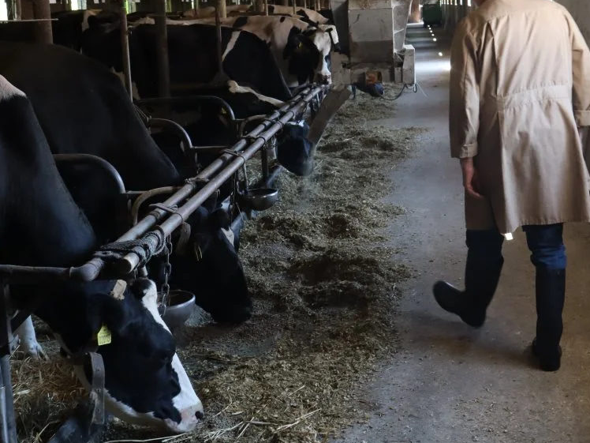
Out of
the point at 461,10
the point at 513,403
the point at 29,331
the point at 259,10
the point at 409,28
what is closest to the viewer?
the point at 513,403

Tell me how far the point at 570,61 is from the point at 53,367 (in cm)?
262

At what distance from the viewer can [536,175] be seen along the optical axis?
336 cm

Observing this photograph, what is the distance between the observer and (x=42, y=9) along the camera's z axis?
13.3 feet

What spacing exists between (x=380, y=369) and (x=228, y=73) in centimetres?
452

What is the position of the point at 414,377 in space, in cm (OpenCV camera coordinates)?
(51, 66, 348)

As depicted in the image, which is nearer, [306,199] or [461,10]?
[306,199]

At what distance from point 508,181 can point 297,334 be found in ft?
4.21

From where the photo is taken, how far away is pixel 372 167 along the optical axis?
310 inches

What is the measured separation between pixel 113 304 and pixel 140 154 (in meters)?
1.61

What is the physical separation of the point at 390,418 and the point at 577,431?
0.69m

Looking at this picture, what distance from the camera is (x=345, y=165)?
26.1 ft

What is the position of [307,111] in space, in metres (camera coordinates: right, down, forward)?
(0.15, -1.36, 10.09)

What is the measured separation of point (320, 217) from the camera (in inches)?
236

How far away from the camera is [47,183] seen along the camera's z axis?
2.86m

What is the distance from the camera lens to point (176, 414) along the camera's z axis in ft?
9.33

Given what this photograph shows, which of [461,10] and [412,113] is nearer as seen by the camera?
[412,113]

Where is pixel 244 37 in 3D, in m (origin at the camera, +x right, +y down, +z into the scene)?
(-0.47, -1.72, 7.62)

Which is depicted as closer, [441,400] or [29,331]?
[441,400]

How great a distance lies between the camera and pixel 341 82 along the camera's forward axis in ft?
24.8

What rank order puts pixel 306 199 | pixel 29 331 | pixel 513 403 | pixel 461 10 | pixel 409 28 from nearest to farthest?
pixel 513 403 → pixel 29 331 → pixel 306 199 → pixel 461 10 → pixel 409 28

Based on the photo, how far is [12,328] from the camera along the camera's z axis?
2.40 metres

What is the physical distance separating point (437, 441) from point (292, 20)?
7.21 metres
